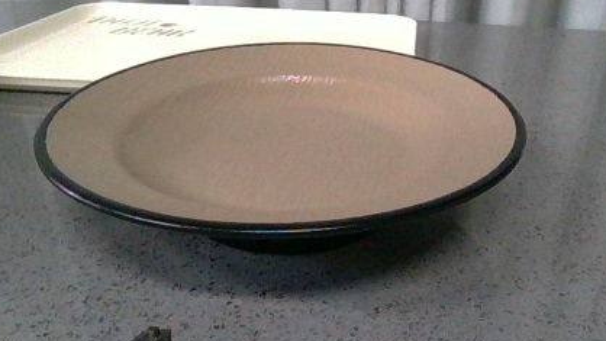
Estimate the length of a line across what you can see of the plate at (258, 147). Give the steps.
Physical span ≈ 20.0 cm
Opposite edges: (35, 147), (522, 147)
Span in the image = 522 - 35 = 487 px
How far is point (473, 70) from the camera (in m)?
0.515
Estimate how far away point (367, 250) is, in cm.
25.9
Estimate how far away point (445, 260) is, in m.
0.254
